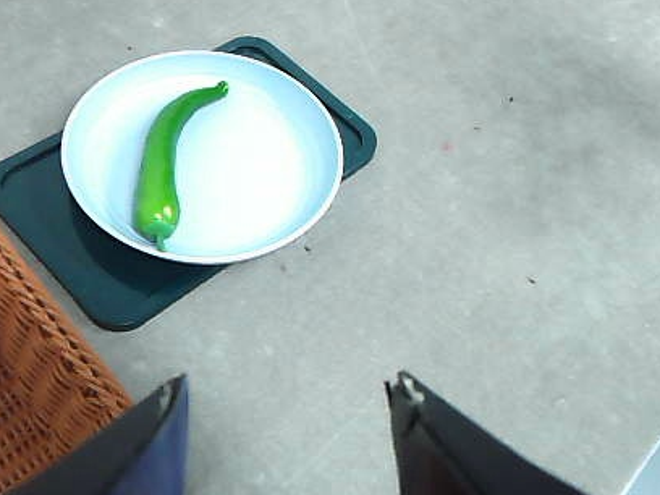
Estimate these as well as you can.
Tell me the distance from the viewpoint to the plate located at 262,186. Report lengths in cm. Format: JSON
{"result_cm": 54.3}
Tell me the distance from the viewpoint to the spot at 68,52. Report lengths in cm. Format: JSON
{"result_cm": 59.3}
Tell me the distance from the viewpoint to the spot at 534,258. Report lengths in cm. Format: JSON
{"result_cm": 55.4}
